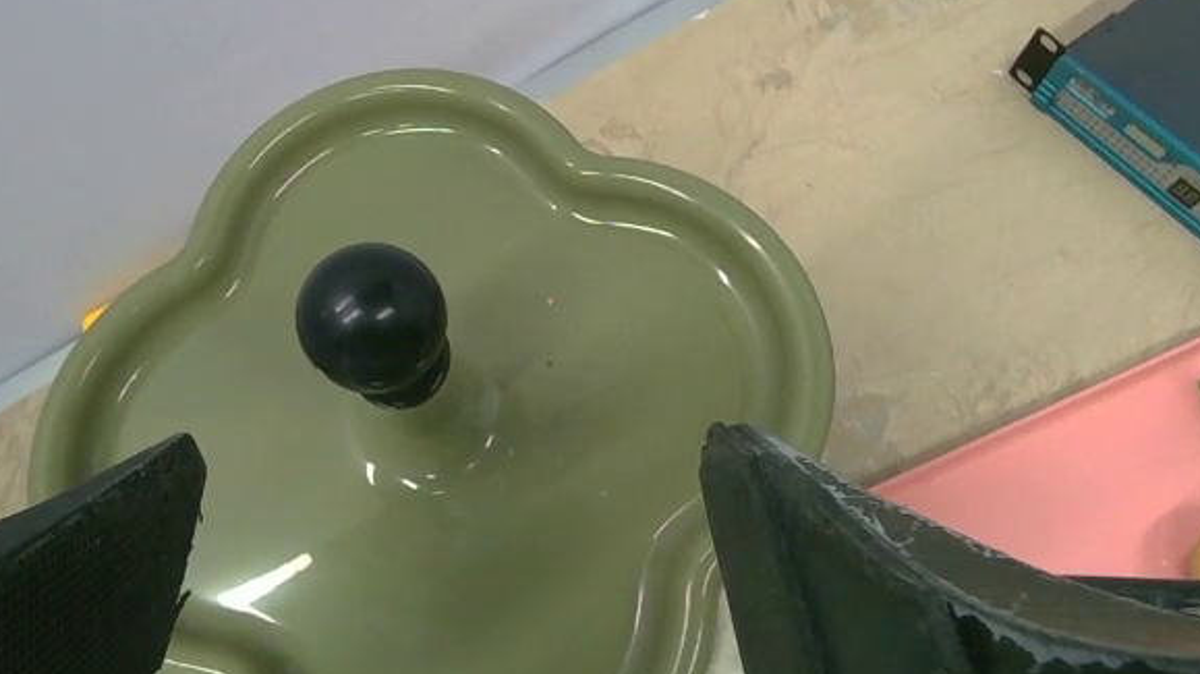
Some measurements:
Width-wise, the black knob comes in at 29 millimetres.
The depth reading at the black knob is 169 millimetres.
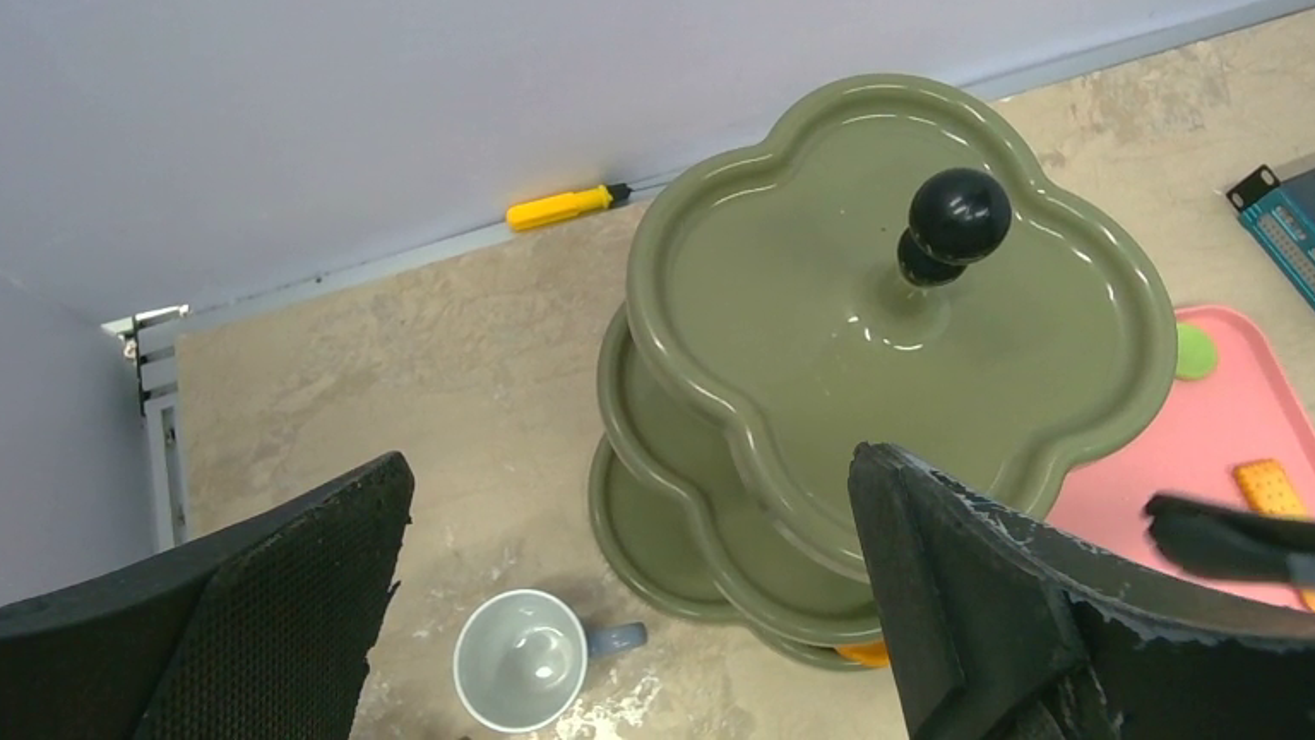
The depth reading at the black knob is 218 millimetres.
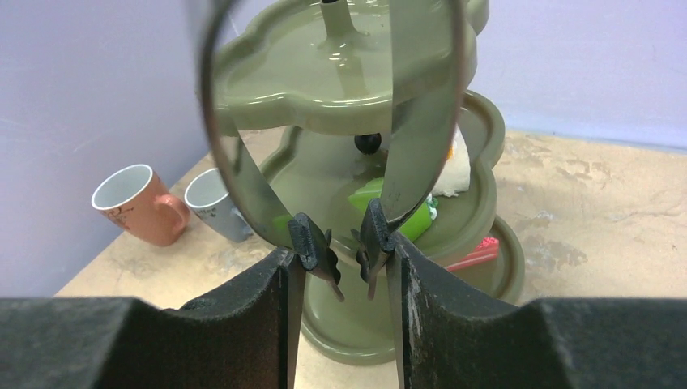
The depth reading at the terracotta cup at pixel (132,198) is 426 millimetres.
